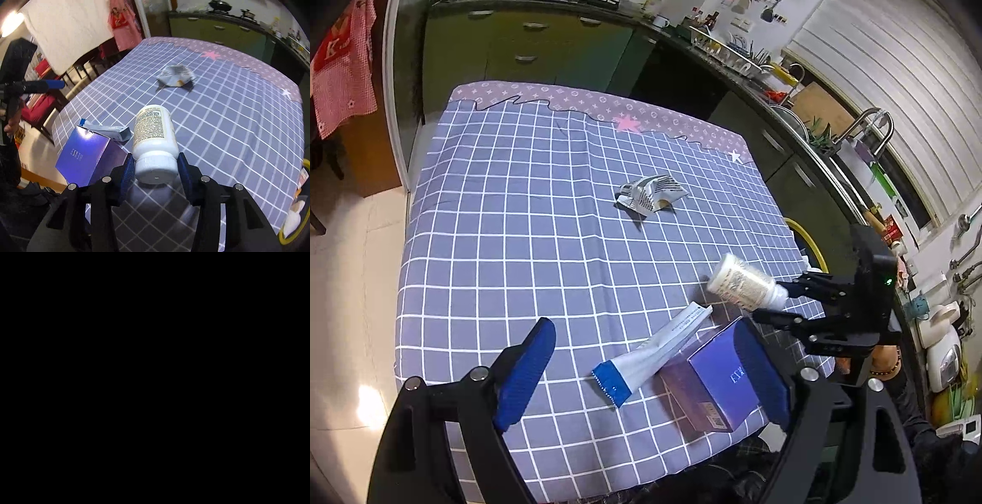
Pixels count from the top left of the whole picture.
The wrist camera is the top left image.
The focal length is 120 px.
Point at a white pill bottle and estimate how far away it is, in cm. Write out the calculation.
Location: (155, 134)
Edges: (133, 143), (177, 145)
Apparent span = √((177 - 133)² + (145 - 143)²) = 44 px
Actual span ≈ 4.3 cm
Distance from the camera = focal length × actual span / apparent span = 120 × 4.3 / 44 = 11.7 cm
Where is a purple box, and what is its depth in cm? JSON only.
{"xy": [85, 153], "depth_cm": 12.3}
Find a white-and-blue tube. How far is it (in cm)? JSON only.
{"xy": [108, 130], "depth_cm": 16.9}
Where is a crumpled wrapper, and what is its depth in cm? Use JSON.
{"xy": [177, 75], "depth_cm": 21.5}
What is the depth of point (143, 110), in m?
0.14
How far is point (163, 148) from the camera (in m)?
0.10
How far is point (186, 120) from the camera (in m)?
0.18
